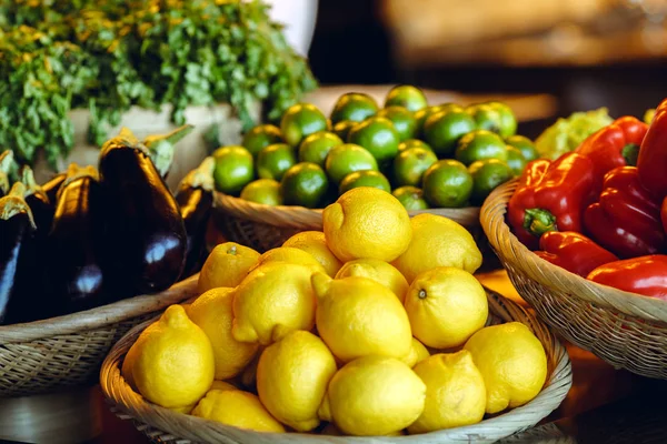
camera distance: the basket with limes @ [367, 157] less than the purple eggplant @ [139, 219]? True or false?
False.
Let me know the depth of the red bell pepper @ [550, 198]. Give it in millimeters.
1133 mm.
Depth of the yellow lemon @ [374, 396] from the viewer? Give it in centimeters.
85.8 cm.
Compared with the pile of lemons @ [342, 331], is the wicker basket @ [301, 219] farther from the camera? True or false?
True.
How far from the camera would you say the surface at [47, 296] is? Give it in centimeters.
107.1 cm.
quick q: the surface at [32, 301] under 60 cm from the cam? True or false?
False.
